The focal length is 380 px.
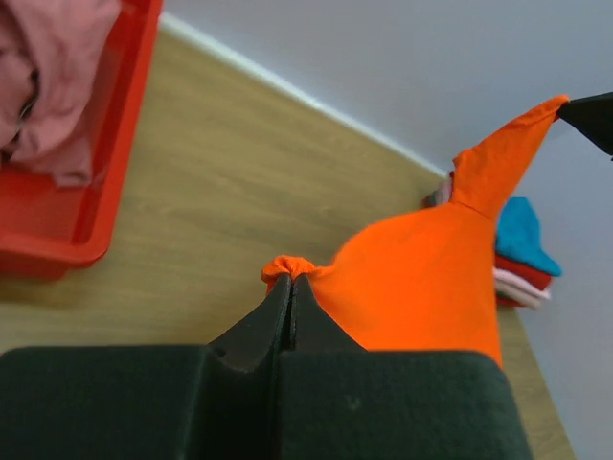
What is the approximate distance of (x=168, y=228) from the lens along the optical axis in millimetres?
393

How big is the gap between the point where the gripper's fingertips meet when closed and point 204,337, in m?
0.25

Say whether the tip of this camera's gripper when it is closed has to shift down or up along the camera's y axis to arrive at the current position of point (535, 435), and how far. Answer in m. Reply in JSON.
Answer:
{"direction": "down", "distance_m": 0.332}

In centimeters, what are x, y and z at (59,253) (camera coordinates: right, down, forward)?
(-16.4, 1.2, 24.4)

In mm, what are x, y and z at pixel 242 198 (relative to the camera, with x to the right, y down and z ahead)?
(-84, -46, 479)

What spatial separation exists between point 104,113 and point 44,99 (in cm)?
11.3

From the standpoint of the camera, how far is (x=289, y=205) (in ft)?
1.73

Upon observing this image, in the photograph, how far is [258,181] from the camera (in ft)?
1.68

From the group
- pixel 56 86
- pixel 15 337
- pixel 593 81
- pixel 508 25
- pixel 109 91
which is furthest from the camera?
pixel 593 81

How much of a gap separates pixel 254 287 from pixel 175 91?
0.930ft

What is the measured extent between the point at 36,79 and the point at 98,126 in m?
0.10

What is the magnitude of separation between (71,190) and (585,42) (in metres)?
0.87

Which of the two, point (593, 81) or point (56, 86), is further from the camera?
point (593, 81)

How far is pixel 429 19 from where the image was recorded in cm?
61.3

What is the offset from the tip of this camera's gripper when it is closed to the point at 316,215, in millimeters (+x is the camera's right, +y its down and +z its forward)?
(17, -47, 406)

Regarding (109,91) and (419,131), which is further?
(419,131)

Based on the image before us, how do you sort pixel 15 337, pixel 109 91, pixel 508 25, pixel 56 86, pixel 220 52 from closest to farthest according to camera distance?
pixel 15 337 < pixel 56 86 < pixel 109 91 < pixel 220 52 < pixel 508 25

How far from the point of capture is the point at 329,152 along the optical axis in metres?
0.66

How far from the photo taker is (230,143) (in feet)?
1.68

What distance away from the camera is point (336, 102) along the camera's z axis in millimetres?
735

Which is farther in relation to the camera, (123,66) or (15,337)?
(123,66)

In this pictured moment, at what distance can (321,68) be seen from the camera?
2.194 ft

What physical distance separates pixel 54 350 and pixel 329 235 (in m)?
0.52

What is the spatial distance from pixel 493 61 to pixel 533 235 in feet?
1.17

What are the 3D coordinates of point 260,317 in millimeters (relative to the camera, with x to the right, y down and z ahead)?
(-13, 22, 98)

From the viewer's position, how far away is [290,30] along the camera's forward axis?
0.60 meters

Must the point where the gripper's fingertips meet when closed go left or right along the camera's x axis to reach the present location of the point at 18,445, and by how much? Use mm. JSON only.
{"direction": "left", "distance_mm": 16}
